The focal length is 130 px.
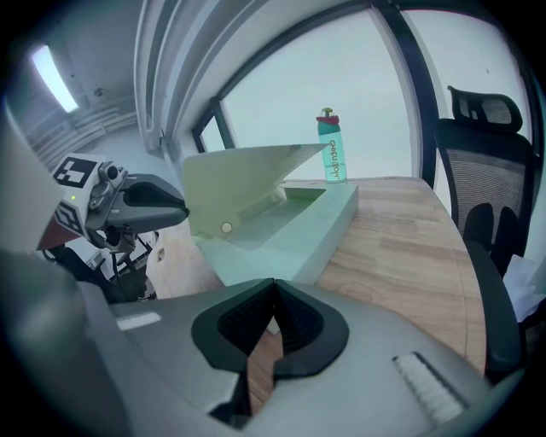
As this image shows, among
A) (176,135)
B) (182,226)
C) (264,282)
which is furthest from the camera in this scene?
(176,135)

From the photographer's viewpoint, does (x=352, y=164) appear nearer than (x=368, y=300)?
No

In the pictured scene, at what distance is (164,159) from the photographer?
82.07 inches

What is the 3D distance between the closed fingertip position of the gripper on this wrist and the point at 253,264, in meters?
0.041

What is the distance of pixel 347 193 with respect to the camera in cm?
24.4

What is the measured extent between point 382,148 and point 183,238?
3.508 feet

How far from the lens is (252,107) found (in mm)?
956

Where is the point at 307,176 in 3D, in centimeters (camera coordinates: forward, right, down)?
(98.6, 25.5, -31.8)

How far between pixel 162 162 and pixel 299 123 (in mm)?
2900

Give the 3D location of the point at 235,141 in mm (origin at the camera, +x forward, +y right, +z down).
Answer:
(1325, -470, -864)

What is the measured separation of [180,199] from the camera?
14.6 centimetres

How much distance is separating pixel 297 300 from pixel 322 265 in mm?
105

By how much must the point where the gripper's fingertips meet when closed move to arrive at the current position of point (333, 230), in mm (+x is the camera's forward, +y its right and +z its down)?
(70, 91, -32)

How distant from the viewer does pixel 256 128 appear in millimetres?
1060

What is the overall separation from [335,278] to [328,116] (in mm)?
438

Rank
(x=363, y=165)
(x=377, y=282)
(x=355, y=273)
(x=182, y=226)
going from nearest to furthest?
(x=377, y=282) < (x=355, y=273) < (x=182, y=226) < (x=363, y=165)

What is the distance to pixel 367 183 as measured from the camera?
40.5cm

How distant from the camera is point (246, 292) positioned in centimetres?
7.9

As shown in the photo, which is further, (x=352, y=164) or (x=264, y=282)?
(x=352, y=164)

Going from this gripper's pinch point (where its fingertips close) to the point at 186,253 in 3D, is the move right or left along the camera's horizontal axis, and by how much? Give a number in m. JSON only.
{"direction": "left", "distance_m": 0.248}

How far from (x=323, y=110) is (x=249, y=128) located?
1.029 m

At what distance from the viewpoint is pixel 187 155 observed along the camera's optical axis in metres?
1.747

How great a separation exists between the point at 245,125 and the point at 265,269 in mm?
1414

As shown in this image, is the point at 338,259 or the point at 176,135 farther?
the point at 176,135

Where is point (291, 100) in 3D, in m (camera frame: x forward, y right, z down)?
(0.729, 0.112, -0.826)

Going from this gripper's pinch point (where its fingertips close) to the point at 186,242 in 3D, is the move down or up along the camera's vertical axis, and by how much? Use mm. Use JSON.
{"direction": "down", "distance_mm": 39}

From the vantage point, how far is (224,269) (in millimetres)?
142
